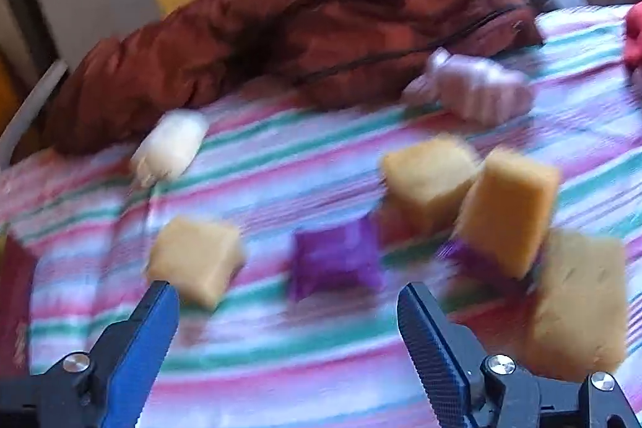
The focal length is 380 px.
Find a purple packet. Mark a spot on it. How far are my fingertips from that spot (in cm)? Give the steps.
Where the fingertips would meet: at (290, 289), depth ~ 12.9 cm
Purple packet: at (338, 257), depth ~ 23.2 cm
Ahead = object depth - fingertip depth = 23.2 - 12.9 = 10.3 cm
Right of the fingertips ~ 3.0 cm
Down from the fingertips ~ 0.9 cm
Total distance = sqrt(ahead**2 + right**2 + down**2) = sqrt(10.3**2 + 3.0**2 + 0.9**2) = 10.8 cm
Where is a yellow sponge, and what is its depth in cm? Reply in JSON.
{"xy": [506, 210], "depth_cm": 17.2}
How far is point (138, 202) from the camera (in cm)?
36.0
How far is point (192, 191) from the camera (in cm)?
34.6
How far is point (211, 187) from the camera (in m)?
0.34
